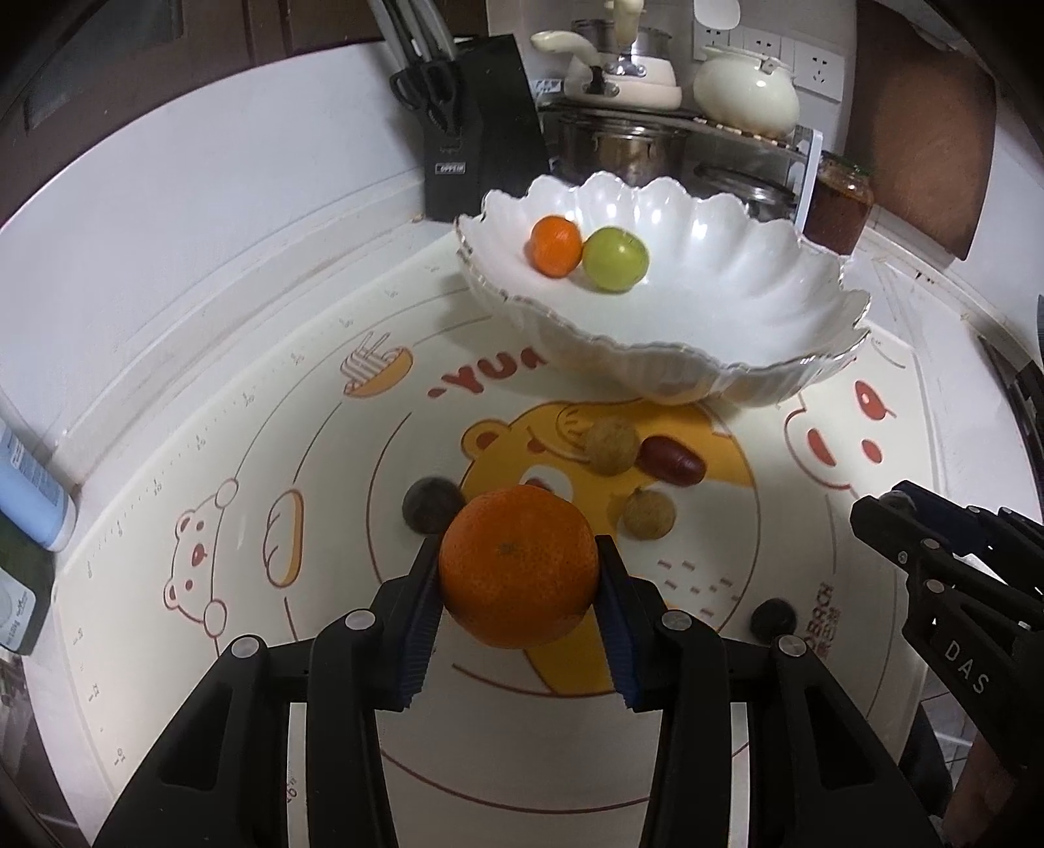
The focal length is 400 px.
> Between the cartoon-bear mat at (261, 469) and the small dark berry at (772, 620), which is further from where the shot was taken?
cartoon-bear mat
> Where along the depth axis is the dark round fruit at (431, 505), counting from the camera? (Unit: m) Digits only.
0.16
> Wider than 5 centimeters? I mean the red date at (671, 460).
no
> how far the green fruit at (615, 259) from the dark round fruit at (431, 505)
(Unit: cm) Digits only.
20
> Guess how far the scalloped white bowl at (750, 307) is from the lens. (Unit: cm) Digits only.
27
